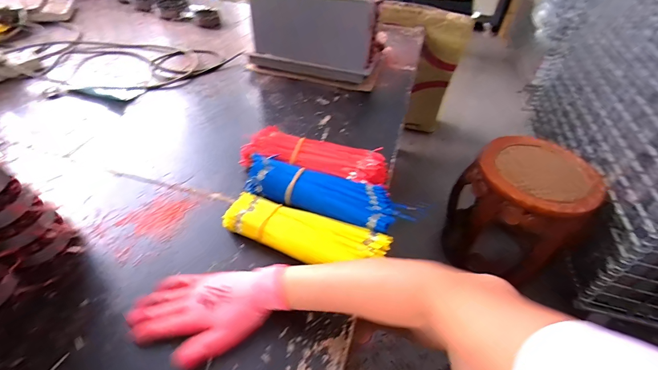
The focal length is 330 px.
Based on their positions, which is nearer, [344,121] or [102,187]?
[102,187]

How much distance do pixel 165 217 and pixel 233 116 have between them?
1.004 feet

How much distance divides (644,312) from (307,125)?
100.9 centimetres

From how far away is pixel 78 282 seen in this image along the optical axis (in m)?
0.458

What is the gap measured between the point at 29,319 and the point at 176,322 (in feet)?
0.651

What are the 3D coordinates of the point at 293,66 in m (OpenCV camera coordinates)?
(-0.093, -0.307, 0.858)

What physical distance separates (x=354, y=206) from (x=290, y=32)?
517mm

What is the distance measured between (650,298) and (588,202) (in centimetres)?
27.3

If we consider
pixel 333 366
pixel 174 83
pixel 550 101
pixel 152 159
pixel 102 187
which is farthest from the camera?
pixel 550 101

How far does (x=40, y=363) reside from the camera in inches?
15.14

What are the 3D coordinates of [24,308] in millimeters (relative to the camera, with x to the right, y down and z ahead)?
(-397, 162, 431)

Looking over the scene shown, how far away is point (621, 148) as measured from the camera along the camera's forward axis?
846mm

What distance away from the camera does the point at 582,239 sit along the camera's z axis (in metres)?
0.854

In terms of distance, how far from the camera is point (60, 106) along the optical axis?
2.375ft

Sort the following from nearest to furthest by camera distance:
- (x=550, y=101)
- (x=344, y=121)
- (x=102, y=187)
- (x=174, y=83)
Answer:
(x=102, y=187), (x=344, y=121), (x=174, y=83), (x=550, y=101)

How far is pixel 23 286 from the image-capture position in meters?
0.446

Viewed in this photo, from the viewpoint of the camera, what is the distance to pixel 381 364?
2.923ft

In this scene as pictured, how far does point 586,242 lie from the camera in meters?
0.871

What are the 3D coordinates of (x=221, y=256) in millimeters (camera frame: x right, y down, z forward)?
(-159, 106, 490)

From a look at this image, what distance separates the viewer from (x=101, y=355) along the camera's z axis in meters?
0.389

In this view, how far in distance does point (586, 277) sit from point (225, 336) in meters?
0.991

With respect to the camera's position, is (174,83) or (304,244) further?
(174,83)

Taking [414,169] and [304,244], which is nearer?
[304,244]
